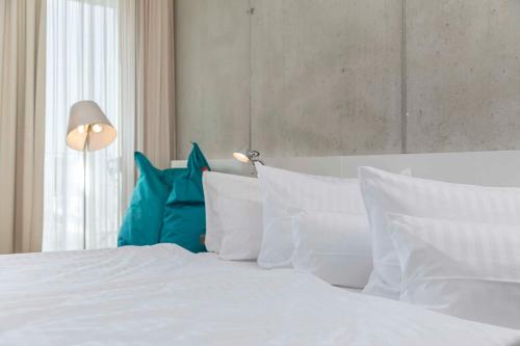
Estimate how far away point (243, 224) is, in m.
2.170
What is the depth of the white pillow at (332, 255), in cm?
162.3
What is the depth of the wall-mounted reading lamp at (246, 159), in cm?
278.3
